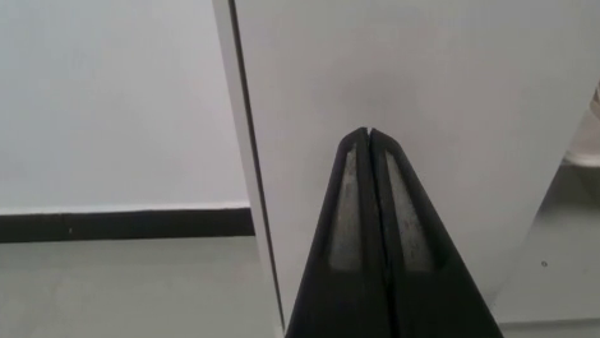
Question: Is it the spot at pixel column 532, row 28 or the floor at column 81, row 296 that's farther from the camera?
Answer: the floor at column 81, row 296

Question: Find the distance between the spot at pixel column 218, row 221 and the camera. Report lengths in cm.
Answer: approx. 69.4 cm

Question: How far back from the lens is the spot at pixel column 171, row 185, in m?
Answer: approx. 0.658 m

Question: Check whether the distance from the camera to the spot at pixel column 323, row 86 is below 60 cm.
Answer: yes

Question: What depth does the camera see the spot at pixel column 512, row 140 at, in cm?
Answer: approx. 28.5 cm

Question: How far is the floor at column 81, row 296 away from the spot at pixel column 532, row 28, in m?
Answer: approx. 0.696 m

